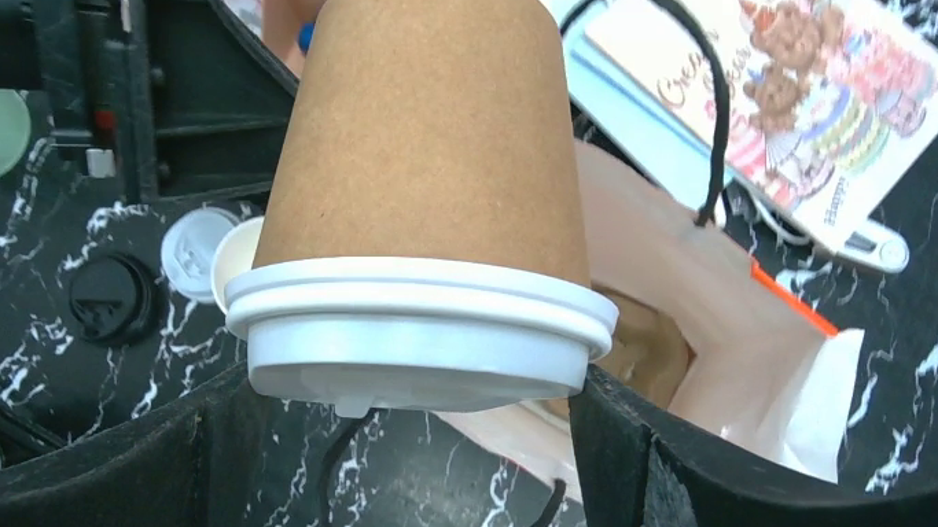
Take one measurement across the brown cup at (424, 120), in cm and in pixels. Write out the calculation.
True span ≈ 6.4 cm
Edges: (293, 113), (570, 129)
Apparent span = sqrt((570 - 293)^2 + (129 - 113)^2) = 277 px
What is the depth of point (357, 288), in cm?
10.1
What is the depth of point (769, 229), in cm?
51.5
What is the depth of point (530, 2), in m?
0.143
